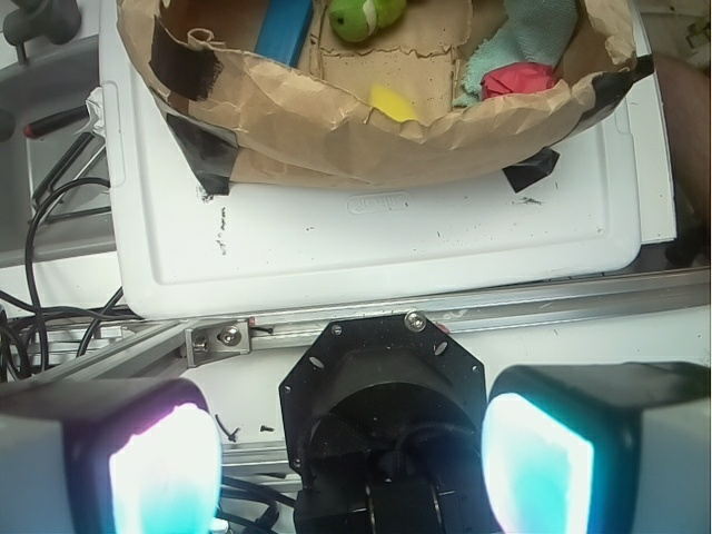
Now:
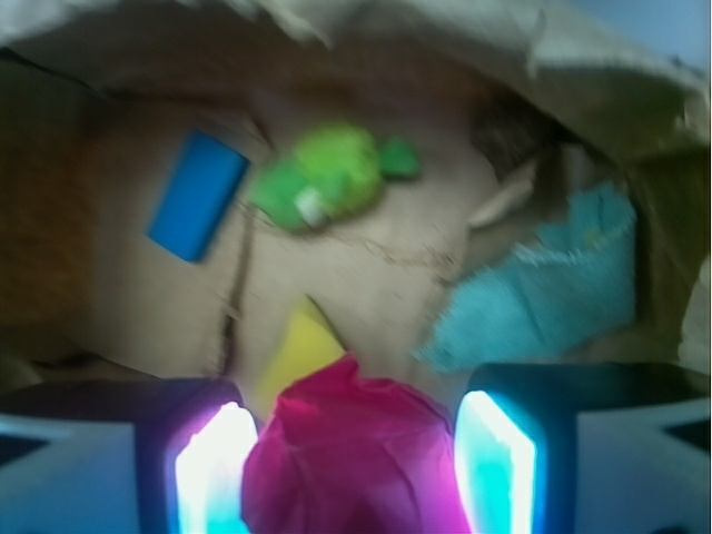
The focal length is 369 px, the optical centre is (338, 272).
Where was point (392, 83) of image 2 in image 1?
out of view
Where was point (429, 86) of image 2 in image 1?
out of view
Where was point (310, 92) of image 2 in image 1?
out of view
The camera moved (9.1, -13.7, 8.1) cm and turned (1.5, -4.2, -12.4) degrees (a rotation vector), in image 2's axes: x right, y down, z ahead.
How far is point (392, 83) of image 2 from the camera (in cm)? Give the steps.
Match in image 1: out of view, so can't triangulate
Depth by eye ≈ 17.5 cm
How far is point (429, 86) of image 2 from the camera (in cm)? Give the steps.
Match in image 1: out of view, so can't triangulate
Depth by eye ≈ 17.3 cm
